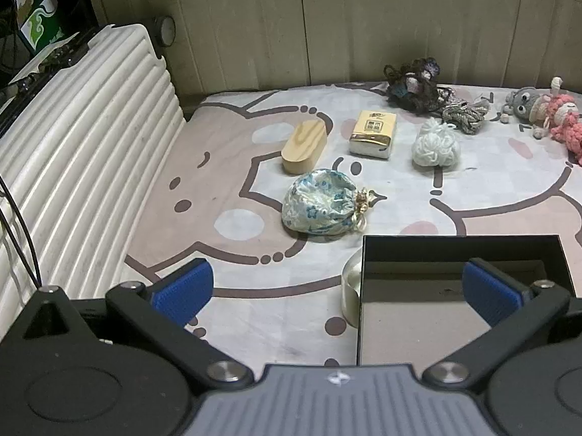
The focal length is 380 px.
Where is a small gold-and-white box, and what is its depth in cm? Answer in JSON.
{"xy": [374, 133], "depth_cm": 52.5}
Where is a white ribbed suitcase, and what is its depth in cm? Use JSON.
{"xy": [60, 159], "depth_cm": 33.0}
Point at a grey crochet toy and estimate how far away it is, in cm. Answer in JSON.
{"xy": [523, 104], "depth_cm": 54.1}
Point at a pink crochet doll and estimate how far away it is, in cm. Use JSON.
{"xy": [572, 125], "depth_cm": 47.4}
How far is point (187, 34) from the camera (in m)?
0.587
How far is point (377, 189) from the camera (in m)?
0.468
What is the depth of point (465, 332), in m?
0.324
